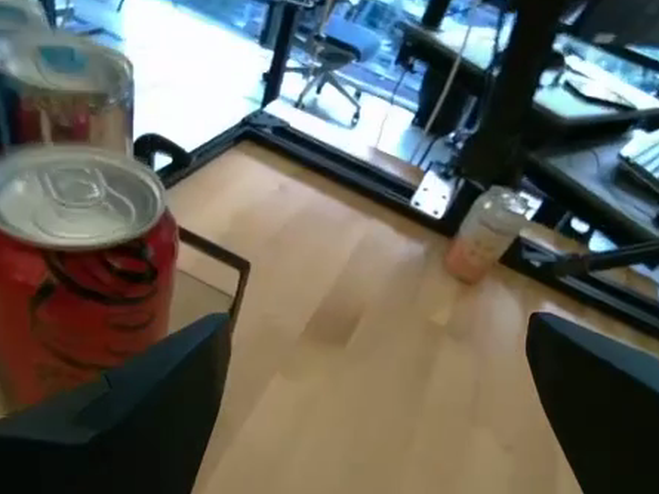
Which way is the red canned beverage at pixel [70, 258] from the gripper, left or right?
Left
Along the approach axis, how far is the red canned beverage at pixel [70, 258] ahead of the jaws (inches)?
2in
